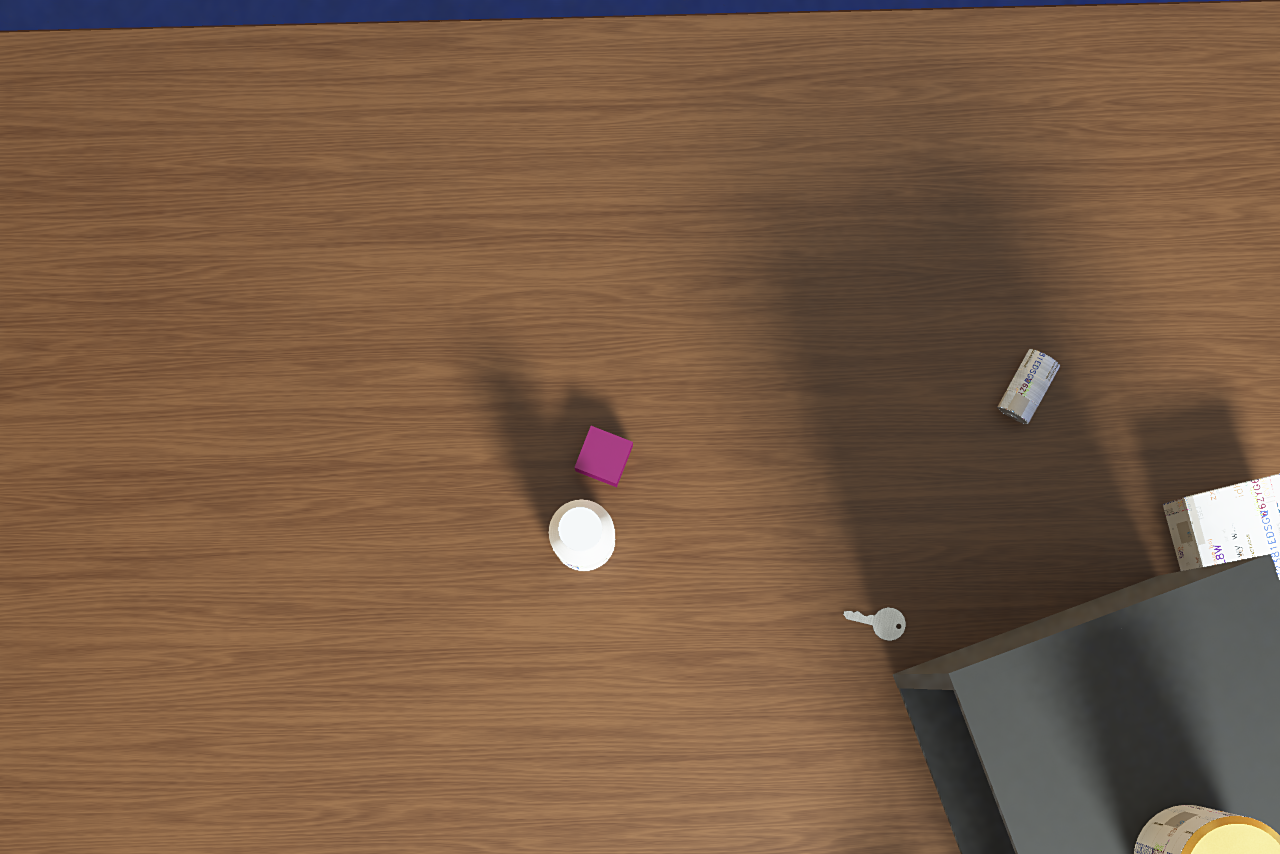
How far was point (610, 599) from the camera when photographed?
1.732m

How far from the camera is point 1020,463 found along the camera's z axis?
174.3 centimetres

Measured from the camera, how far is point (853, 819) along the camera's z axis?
1715mm

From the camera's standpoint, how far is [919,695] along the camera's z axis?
5.623 ft

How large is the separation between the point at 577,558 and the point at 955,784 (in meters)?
0.329

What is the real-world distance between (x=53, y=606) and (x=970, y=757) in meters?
0.685

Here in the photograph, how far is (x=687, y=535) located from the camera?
1737 mm

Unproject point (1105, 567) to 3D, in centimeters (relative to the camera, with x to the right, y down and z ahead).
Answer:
(34.6, 10.4, 173.5)

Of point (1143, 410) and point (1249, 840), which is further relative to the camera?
point (1143, 410)

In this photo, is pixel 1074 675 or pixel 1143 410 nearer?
pixel 1074 675

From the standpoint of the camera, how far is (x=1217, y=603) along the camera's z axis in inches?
56.07

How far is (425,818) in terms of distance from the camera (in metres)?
1.714

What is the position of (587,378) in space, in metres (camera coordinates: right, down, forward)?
(-0.039, -0.036, 1.749)

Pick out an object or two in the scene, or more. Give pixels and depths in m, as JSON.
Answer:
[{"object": "battery", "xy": [1028, 386], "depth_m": 1.723}, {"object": "bottle", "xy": [582, 535], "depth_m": 1.614}]

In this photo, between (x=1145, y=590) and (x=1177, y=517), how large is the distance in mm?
161

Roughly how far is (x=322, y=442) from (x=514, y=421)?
0.144m

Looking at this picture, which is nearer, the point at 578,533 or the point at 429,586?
the point at 578,533

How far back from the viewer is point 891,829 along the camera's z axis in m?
1.714
